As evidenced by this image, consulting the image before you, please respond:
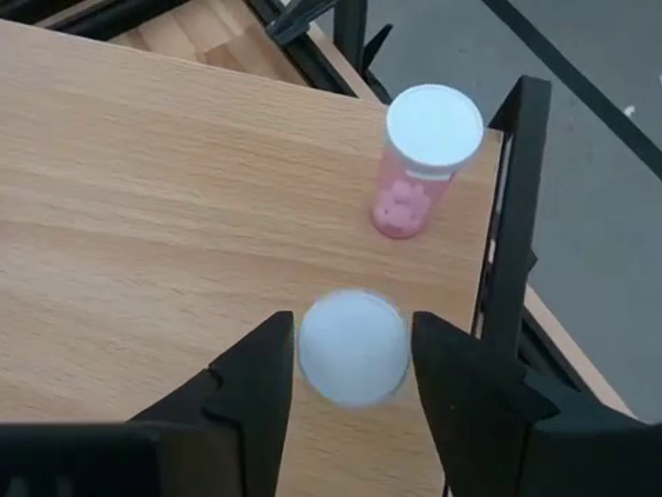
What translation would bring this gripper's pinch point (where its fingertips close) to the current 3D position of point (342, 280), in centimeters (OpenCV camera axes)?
(-0.2, -0.6, 6.4)

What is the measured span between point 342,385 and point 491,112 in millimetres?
1406

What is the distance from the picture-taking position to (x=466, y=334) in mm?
91

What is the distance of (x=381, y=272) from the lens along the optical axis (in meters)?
0.17

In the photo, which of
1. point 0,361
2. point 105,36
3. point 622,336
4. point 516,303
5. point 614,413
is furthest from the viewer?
point 622,336

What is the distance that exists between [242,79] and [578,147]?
1361 mm

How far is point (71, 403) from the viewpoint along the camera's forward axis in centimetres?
15.8

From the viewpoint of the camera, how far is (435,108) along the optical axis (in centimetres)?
12.4

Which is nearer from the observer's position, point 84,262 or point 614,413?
point 614,413

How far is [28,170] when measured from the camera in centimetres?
18.6

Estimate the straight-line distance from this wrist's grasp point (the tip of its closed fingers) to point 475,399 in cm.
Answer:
4.0

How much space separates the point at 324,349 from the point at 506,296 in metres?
0.07

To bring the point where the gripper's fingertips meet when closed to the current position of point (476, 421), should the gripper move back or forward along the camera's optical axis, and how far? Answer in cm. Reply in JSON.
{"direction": "back", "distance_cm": 3.5}

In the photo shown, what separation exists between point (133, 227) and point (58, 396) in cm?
6.9

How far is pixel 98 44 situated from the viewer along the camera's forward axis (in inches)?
8.11

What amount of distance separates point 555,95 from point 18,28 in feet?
4.80

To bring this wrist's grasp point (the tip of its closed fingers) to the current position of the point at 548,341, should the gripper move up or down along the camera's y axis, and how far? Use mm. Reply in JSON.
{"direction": "down", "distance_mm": 42}

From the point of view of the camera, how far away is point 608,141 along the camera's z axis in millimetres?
1322

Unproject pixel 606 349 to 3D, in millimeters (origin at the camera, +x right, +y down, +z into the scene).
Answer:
(684, 252, 1134)

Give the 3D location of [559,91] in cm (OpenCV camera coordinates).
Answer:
(68.7, -47.2, 137.2)

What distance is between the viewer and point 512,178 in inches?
5.77

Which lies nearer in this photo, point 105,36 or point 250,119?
point 250,119

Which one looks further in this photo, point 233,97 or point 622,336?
point 622,336

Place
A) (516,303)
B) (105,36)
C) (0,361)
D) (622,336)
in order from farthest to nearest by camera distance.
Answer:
(622,336) → (105,36) → (0,361) → (516,303)

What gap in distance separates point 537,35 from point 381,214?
1565 millimetres

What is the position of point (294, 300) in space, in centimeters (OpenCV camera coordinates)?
(-1.4, 2.0, 17.1)

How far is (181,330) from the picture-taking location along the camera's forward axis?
16.7 cm
